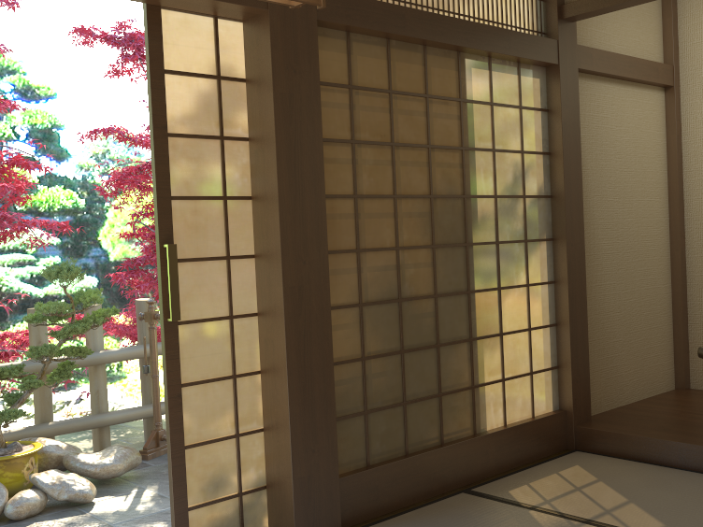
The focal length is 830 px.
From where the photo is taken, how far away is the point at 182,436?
3.31 metres

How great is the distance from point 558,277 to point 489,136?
0.97 metres

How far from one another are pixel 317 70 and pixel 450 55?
992 mm

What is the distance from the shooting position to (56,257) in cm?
917

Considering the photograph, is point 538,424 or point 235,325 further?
point 538,424

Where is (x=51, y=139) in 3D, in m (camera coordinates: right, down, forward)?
(-3.29, -1.36, 9.14)

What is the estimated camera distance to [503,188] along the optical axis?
14.9 ft

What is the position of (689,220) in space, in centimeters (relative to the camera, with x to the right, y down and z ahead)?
(233, -29, 569)

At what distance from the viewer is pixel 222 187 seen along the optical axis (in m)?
3.46

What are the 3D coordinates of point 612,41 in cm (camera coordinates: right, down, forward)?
(166, -141, 526)

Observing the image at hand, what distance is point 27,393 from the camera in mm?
4906

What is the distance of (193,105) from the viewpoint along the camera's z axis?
11.1 feet

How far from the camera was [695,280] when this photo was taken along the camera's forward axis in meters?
5.67

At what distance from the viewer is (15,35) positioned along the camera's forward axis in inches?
352

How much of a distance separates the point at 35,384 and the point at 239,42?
7.93 ft

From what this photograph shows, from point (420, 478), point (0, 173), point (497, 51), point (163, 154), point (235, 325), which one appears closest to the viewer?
point (163, 154)

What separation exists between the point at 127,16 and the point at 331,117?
21.9 ft

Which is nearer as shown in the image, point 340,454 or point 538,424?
point 340,454

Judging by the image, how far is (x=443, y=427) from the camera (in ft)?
13.7

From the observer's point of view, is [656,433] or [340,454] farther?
[656,433]

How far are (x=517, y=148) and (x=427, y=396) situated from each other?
1.51m

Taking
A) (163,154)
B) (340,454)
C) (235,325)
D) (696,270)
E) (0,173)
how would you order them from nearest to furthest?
(163,154)
(235,325)
(340,454)
(696,270)
(0,173)

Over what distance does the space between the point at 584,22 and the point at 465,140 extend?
1.38 m
